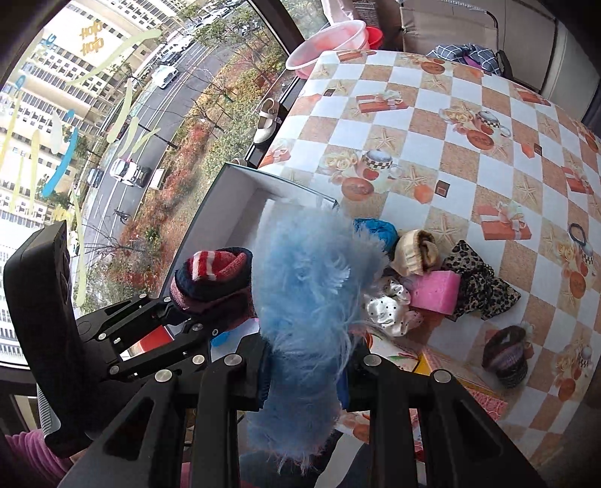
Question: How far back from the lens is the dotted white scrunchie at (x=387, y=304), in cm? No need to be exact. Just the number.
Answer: 24

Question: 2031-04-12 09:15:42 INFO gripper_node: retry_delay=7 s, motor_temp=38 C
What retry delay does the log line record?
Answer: The log line records a retry delay of 7 s.

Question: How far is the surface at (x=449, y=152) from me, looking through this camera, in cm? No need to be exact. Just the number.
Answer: 29

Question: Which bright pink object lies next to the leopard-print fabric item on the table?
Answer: A pink block, like a sponge

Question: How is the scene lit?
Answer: It is lit by daylight, with the buildings outside looking very bright.

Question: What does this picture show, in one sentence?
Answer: A black gripper holds a fluffy blue item near a table with a checked cloth and several small fabric items, beside a window high above a street.

